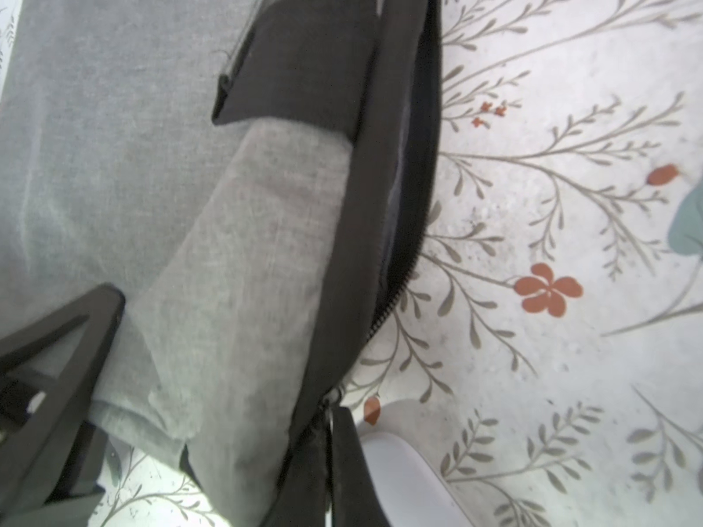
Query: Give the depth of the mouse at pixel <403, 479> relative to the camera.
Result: 11.9 centimeters
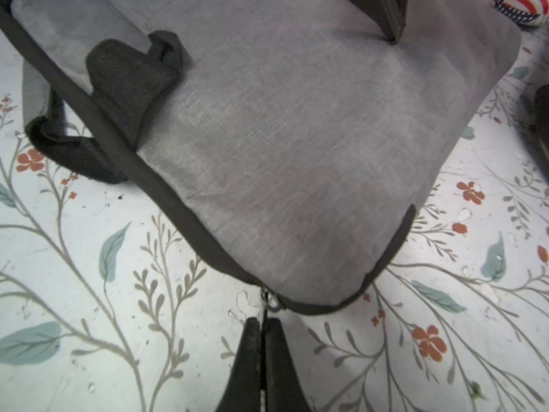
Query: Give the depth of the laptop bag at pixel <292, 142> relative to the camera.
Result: 11.7 centimeters
